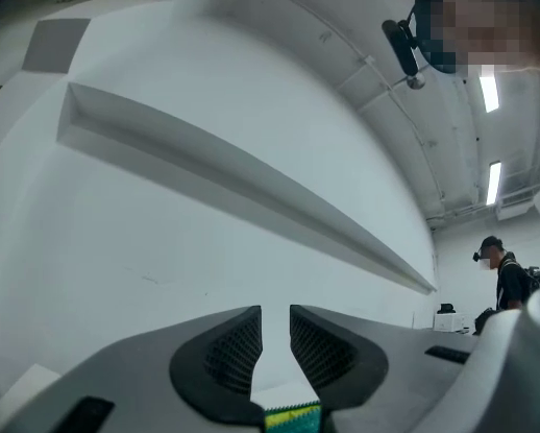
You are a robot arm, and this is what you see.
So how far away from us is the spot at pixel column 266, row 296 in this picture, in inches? 21.1 inches or so.
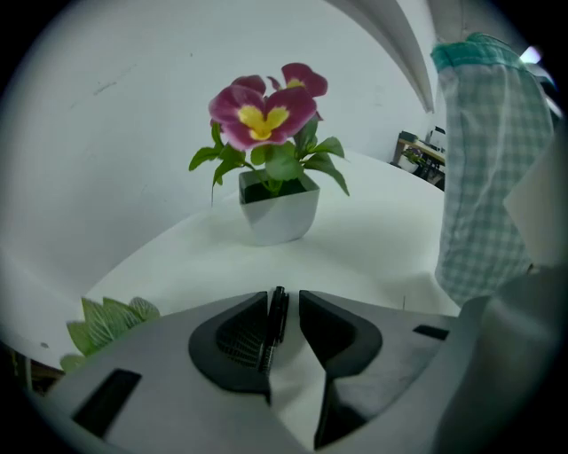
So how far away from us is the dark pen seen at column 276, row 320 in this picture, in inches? 3.7 inches or so.
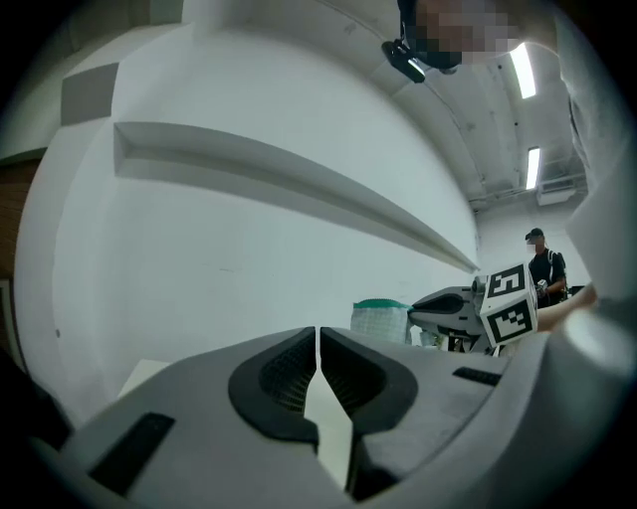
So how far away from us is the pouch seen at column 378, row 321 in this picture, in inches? 9.6 inches or so.
